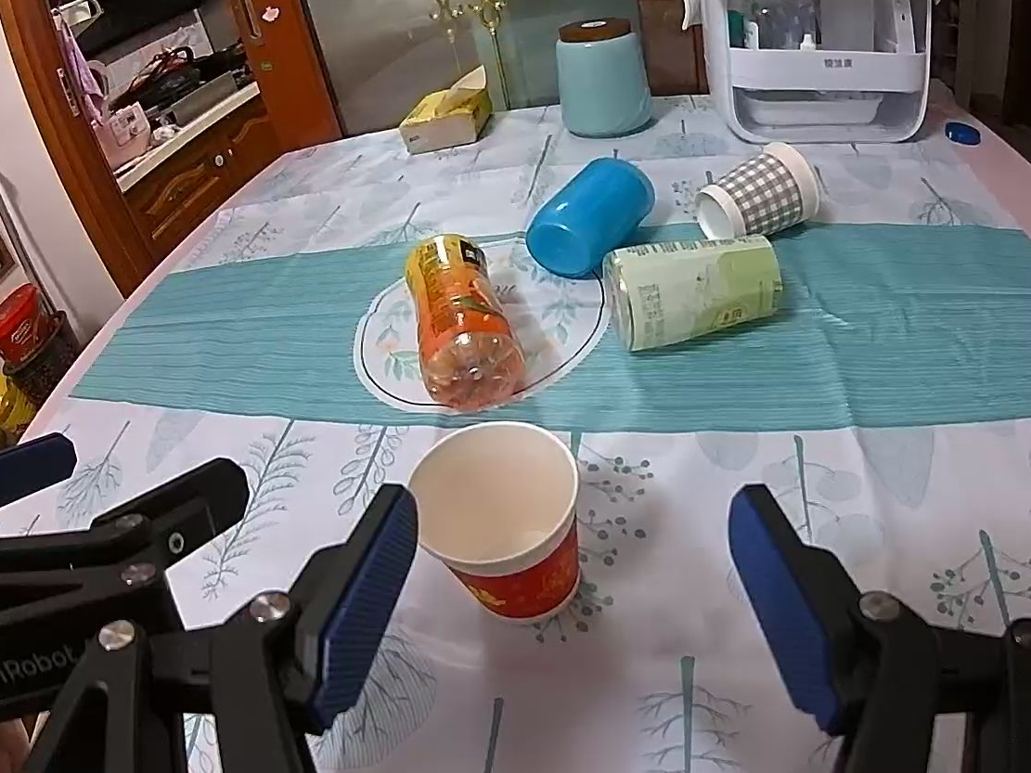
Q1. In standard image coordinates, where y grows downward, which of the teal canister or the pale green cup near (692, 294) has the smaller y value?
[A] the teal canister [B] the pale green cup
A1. A

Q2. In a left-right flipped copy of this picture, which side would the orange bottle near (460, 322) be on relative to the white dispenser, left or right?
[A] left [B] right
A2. B

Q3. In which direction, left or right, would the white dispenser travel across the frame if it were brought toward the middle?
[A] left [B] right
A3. A

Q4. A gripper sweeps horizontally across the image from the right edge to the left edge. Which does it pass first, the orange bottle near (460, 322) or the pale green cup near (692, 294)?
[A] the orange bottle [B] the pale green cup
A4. B

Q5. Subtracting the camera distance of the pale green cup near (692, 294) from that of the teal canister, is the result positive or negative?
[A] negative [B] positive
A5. B

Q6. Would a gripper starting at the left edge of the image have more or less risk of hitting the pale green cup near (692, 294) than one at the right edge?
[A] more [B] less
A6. B

